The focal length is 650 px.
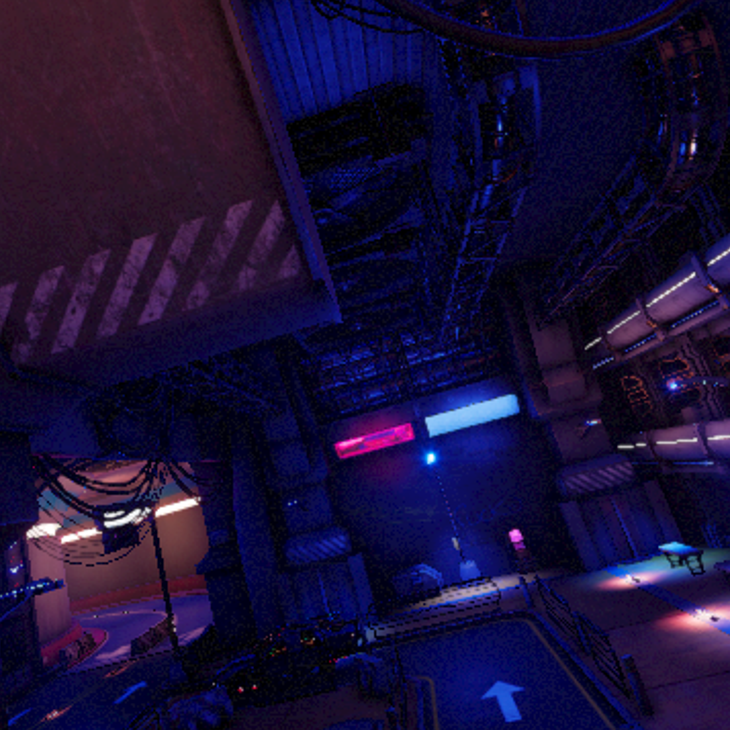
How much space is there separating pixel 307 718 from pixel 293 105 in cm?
1657

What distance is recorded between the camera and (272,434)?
31050 millimetres

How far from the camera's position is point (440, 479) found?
34.4 meters

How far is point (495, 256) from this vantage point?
16.5 metres

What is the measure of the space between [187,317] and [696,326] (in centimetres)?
2151

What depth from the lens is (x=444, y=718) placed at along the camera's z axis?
17.9m

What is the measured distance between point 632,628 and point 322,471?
14.5 metres

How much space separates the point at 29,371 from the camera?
18.5ft

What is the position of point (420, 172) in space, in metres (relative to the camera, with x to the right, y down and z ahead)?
(1.12, -4.15, 13.93)

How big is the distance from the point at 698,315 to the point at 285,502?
1884cm

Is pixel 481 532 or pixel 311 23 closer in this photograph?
pixel 311 23

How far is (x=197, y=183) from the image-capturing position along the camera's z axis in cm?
483

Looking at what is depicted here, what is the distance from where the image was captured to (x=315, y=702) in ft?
68.5

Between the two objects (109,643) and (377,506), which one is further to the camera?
(109,643)

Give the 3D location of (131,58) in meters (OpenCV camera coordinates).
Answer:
(-1.65, -2.18, 4.23)

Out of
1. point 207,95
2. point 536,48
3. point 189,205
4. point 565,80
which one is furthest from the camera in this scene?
point 565,80

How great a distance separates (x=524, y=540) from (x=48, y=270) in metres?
31.5

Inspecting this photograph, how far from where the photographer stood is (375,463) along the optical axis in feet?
114

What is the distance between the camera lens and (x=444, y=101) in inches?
539

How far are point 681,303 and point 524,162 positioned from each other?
1315 centimetres

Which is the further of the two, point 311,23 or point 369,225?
point 369,225

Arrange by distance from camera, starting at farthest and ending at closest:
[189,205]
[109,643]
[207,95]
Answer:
1. [109,643]
2. [189,205]
3. [207,95]

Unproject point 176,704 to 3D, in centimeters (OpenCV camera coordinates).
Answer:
(-714, 1241, 2509)
